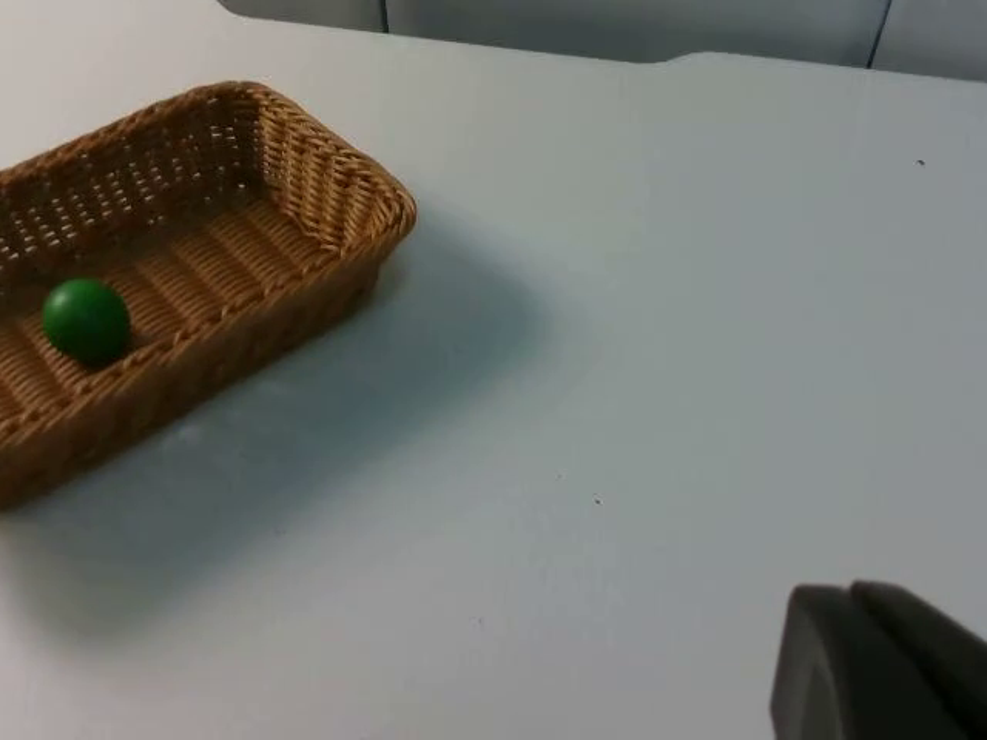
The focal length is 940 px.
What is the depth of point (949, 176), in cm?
62.4
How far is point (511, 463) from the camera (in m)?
0.47
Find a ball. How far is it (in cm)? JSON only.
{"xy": [85, 319], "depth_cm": 48.4}
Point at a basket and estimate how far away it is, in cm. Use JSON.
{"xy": [332, 147], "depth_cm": 54.4}
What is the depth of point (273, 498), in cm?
45.5
